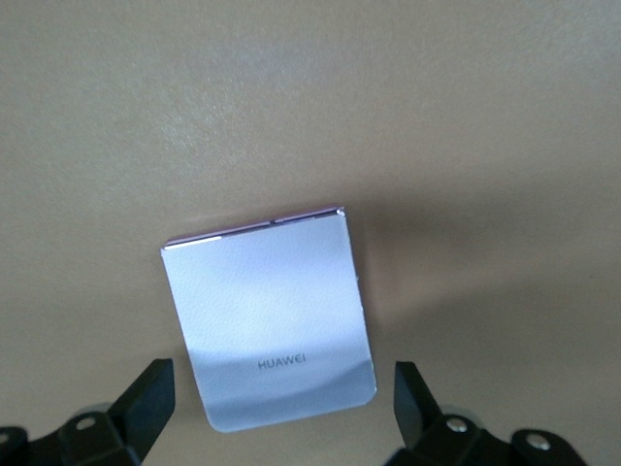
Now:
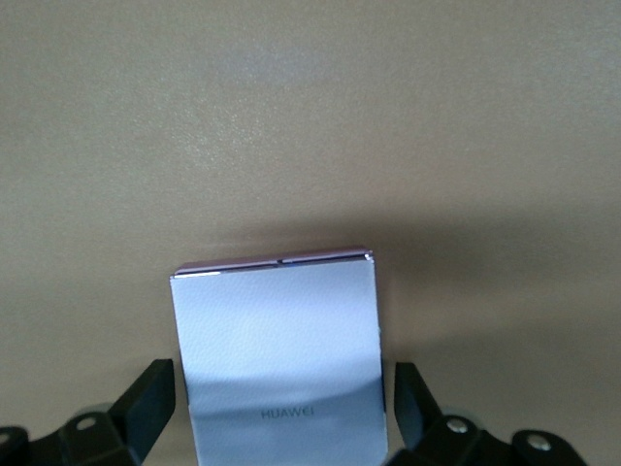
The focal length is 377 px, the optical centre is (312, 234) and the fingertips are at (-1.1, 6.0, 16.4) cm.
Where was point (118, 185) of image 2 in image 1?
[103, 170]
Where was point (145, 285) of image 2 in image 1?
[138, 261]
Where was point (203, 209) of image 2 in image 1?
[185, 184]
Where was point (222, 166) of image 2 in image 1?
[198, 142]
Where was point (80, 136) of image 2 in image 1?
[62, 126]
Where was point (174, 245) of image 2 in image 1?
[161, 220]
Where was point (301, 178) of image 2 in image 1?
[272, 147]
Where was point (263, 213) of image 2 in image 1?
[241, 182]
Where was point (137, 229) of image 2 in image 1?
[125, 209]
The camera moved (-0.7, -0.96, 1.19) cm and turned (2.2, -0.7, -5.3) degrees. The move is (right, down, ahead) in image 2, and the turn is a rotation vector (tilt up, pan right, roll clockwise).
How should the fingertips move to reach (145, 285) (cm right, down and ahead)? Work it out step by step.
Match in image 1: (138, 261)
Lens distortion: small
With the camera's turn undone = (138, 261) rotated by (-2.2, 0.7, 5.3) degrees = (141, 259)
Shift in y = 259 - 285 = -26 px
Pixels from centre = 259 - 234 = 25 px
Depth = (focal length * move down - pixels from centre * move ahead) / shift = (377 * (-0.96) - 25 * 1.19) / (-26) = (-361.92 - 29.75) / (-26) = -391.67 / (-26) = 15.1 cm
Right of the camera = (x - centre x) * depth / focal length = (145 - 312) * 15.1 / 377 = -6.7 cm
Down from the camera = (y - centre y) * depth / focal length = (285 - 234) * 15.1 / 377 = 2.0 cm
From the fingertips = (right, down, depth) - fingertips = (-6.7, 2.0, 15.1) - (-1.1, 6.0, 16.4) = (-5.6, -4.0, -1.3) cm
Would closing now pinch that exact spot? no
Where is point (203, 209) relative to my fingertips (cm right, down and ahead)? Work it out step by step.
Match in image 1: (185, 184)
Lens distortion: small
With the camera's turn undone = (185, 184) rotated by (-2.2, 0.7, 5.3) degrees = (195, 188)
Shift in y = 188 - 209 = -21 px
Pixels from centre = 188 - 234 = -46 px
Depth = (focal length * move down - pixels from centre * move ahead) / shift = (377 * (-0.96) - (-46) * 1.19) / (-21) = (-361.92 - (-54.74)) / (-21) = -307.18 / (-21) = 14.6 cm
Right of the camera = (x - centre x) * depth / focal length = (203 - 312) * 14.6 / 377 = -4.2 cm
Down from the camera = (y - centre y) * depth / focal length = (209 - 234) * 14.6 / 377 = -1.0 cm
From the fingertips = (right, down, depth) - fingertips = (-4.2, -1.0, 14.6) - (-1.1, 6.0, 16.4) = (-3.1, -7.0, -1.8) cm
Would closing now pinch that exact spot? no
